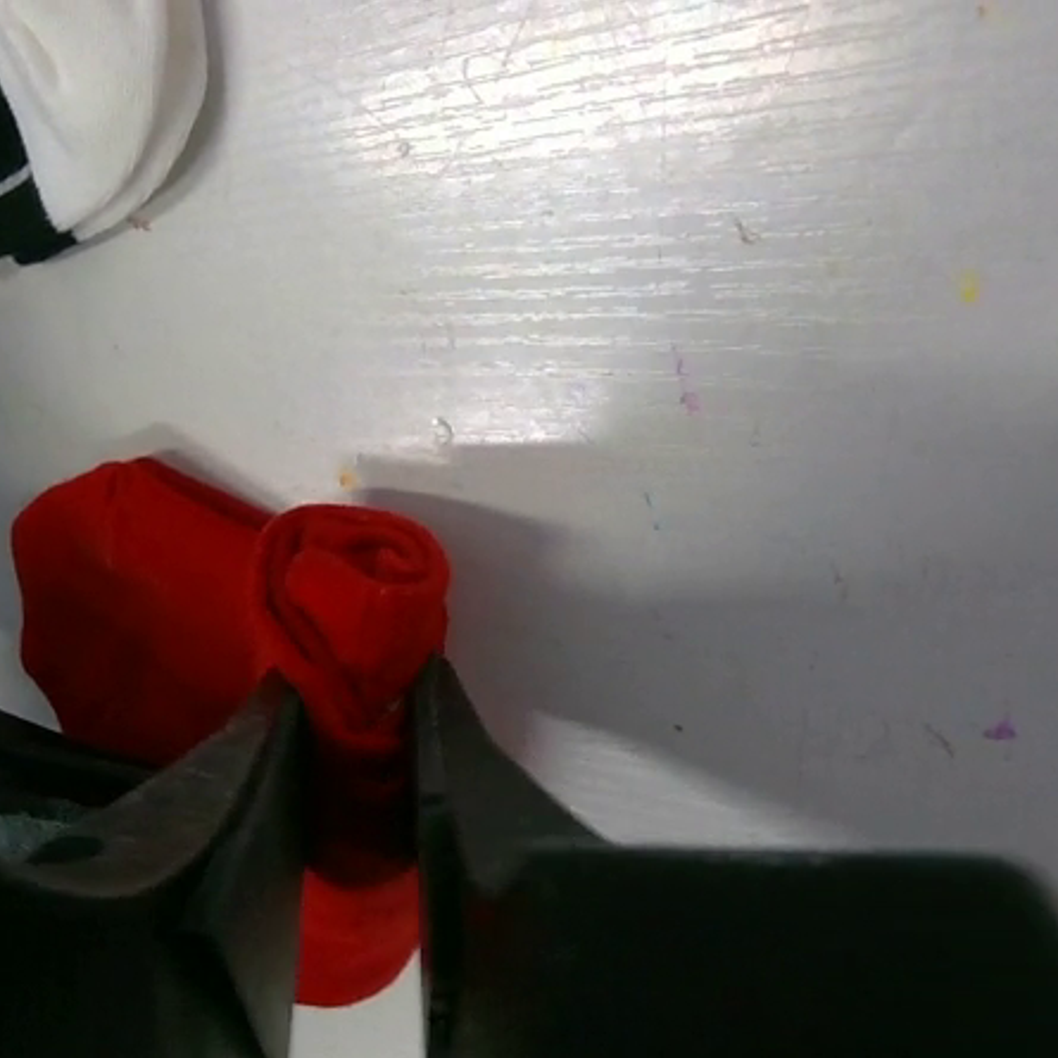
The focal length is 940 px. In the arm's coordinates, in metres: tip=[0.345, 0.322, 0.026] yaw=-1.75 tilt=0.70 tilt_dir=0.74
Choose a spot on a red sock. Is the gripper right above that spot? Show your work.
Red sock: pixel (160, 602)
Spot straight below the gripper: (414, 640)
Gap right in the image ≈ -0.049 m
Gap up in the image ≈ -0.002 m
Image right, in the arm's axes = (cos(yaw), sin(yaw)) = (cos(-1.75), sin(-1.75)) = (-0.178, -0.984)
Image up, in the arm's axes = (-sin(yaw), cos(yaw)) = (0.984, -0.178)
Move = gap right × image right + gap up × image up = -0.049 × (-0.178, -0.984) + (-0.002) × (0.984, -0.178) = (0.007, 0.049) m
Goal = tip + move = (0.345, 0.322) + (0.007, 0.049) = (0.352, 0.371) m
Length of the move = √(0.007² + 0.049²) = 0.049 m
Lined up (within 0.02 m)? 0.049 ≥ 0.02, so no
